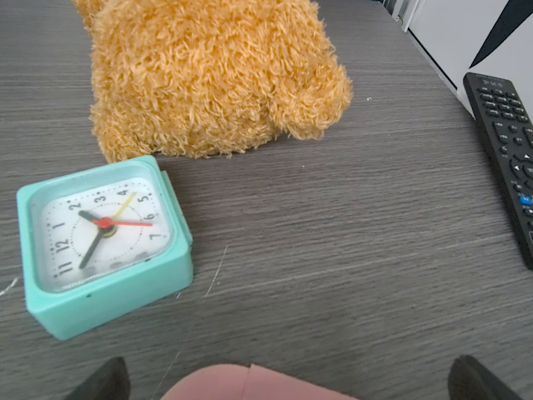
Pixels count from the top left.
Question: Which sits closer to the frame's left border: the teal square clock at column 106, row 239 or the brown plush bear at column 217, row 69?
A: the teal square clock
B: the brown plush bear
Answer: A

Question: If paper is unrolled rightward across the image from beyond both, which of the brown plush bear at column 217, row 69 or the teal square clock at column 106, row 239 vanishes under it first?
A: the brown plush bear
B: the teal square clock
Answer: B

